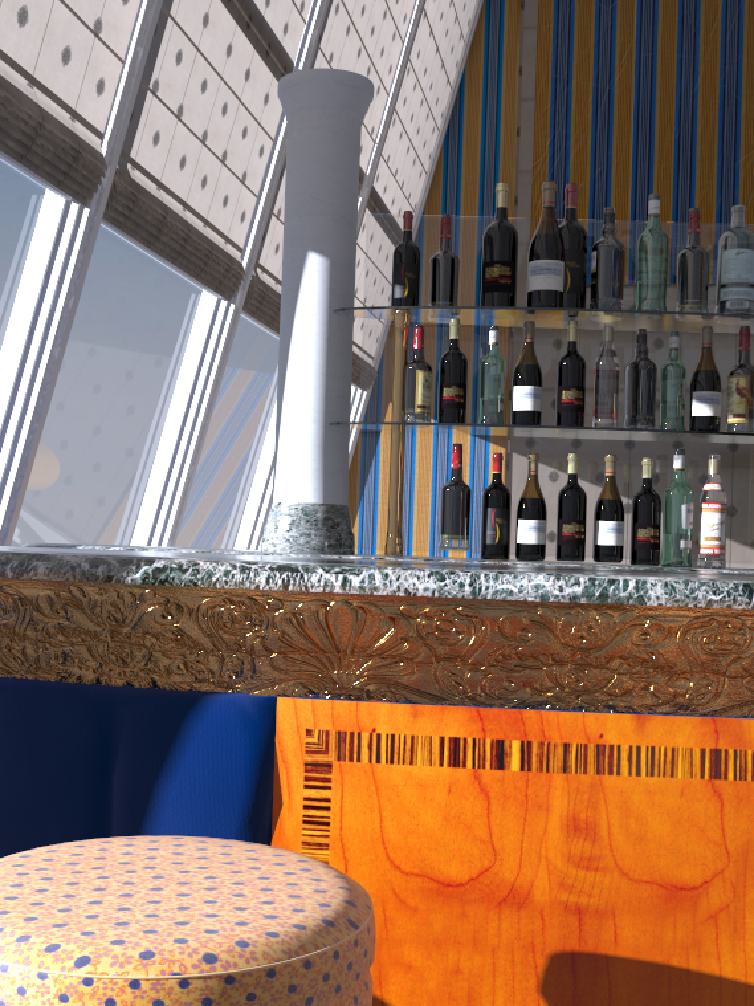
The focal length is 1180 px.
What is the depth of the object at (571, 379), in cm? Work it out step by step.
Opposite edges: (571, 319), (569, 427)
Physical size: about 24.2 cm
Apparent size = sqrt((571 - 569)^2 + (427 - 319)^2) = 108 px
Depth = focal length * physical size / apparent size = 1180 * 24.2 / 108 = 264.4 cm
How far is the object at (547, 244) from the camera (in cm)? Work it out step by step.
Opposite edges: (546, 180), (545, 308)
Physical size: about 29.0 cm
Apparent size = sqrt((546 - 545)^2 + (308 - 180)^2) = 128 px
Depth = focal length * physical size / apparent size = 1180 * 29.0 / 128 = 267.3 cm
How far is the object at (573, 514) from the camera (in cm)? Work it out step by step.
Opposite edges: (573, 452), (570, 561)
Physical size: about 24.5 cm
Apparent size = sqrt((573 - 570)^2 + (561 - 452)^2) = 109 px
Depth = focal length * physical size / apparent size = 1180 * 24.5 / 109 = 265.2 cm
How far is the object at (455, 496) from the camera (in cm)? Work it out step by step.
Opposite edges: (458, 443), (454, 549)
Physical size: about 24.2 cm
Apparent size = sqrt((458 - 454)^2 + (549 - 443)^2) = 106 px
Depth = focal length * physical size / apparent size = 1180 * 24.2 / 106 = 269.4 cm
